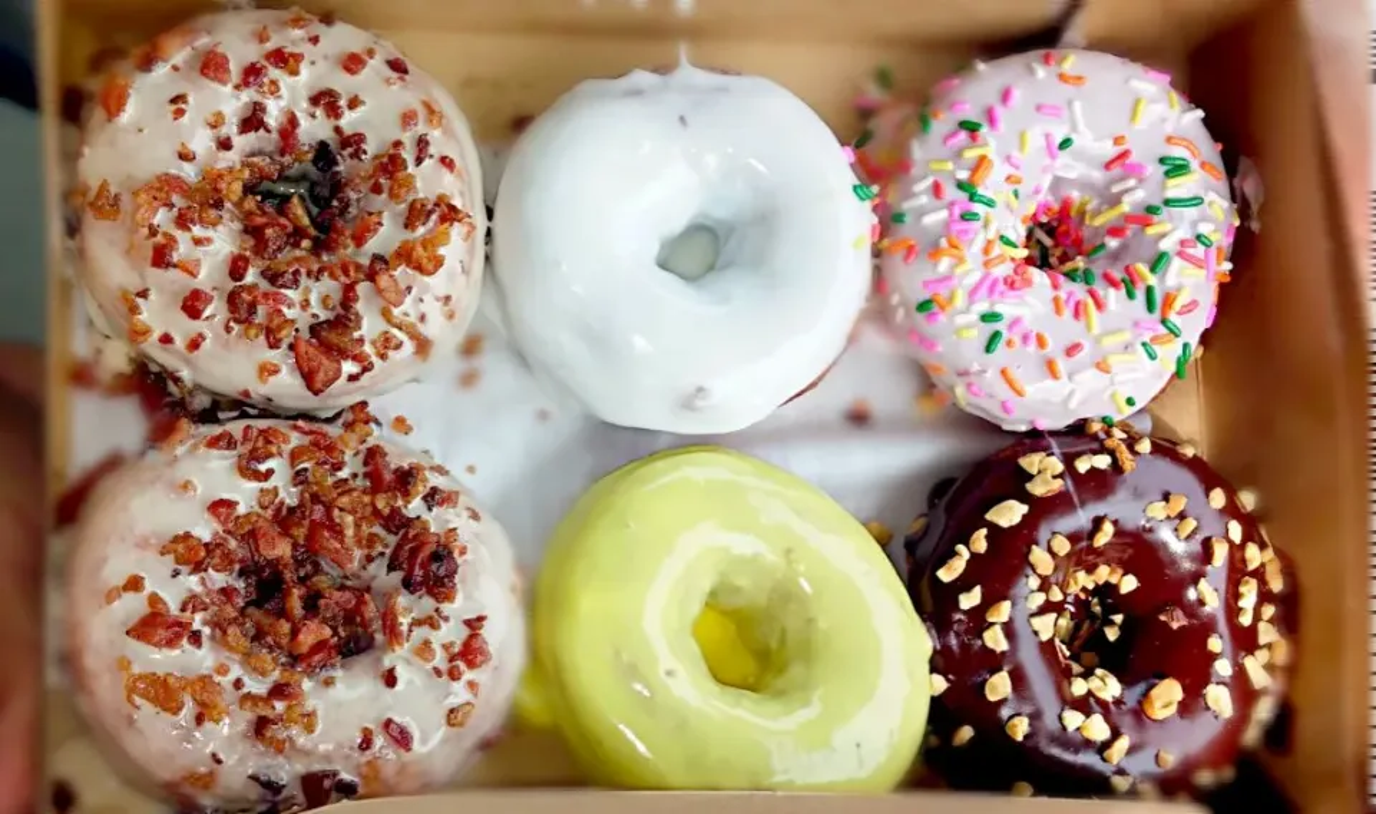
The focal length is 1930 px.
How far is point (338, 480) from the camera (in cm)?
39.9
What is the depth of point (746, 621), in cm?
43.2
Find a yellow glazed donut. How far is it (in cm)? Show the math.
Location: (725, 634)
Edge pixels: (545, 568), (926, 708)
Apparent span = √((926 − 545)² + (708 − 568)²) = 406 px
Real span ≈ 8.5 cm
Depth = focal length × real span / apparent span = 1930 × 8.5 / 406 = 40.4 cm
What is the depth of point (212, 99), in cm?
39.7
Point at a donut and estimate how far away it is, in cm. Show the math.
Location: (281, 212)
Edge pixels: (98, 98), (465, 324)
Apparent span = √((465 − 98)² + (324 − 98)²) = 431 px
Real span ≈ 8.9 cm
Depth = focal length × real span / apparent span = 1930 × 8.9 / 431 = 39.9 cm
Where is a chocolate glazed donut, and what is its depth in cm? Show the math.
Location: (1098, 618)
Edge pixels: (906, 540), (1279, 695)
Apparent span = √((1279 − 906)² + (695 − 540)²) = 404 px
Real span ≈ 8.8 cm
Depth = focal length × real span / apparent span = 1930 × 8.8 / 404 = 42.0 cm
